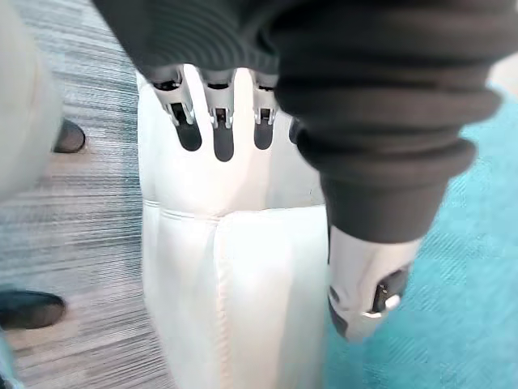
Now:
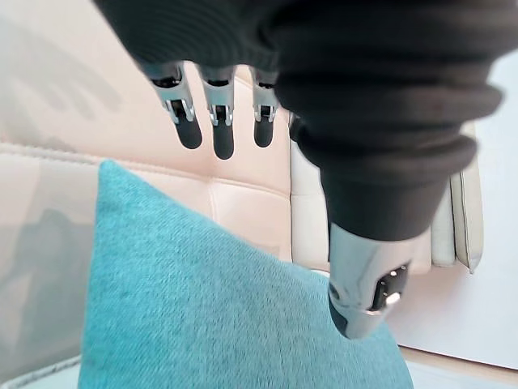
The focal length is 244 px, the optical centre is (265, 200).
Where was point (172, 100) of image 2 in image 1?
on the gripper
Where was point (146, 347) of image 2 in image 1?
hidden
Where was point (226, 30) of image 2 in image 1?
on the gripper
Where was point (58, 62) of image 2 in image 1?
out of view
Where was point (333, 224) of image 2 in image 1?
on the gripper
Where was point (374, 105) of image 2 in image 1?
on the gripper
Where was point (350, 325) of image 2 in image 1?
on the gripper
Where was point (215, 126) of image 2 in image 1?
on the gripper
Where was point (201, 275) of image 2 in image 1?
hidden
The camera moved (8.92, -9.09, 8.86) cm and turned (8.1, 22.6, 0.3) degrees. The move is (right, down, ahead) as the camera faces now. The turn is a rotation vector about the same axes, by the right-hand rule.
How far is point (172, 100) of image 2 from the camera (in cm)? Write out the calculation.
In image 1: it moves with the camera, so can't triangulate
Depth ≈ 13.7 cm
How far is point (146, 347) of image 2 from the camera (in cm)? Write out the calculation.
In image 1: hidden, so can't triangulate
Depth ≈ 11.7 cm
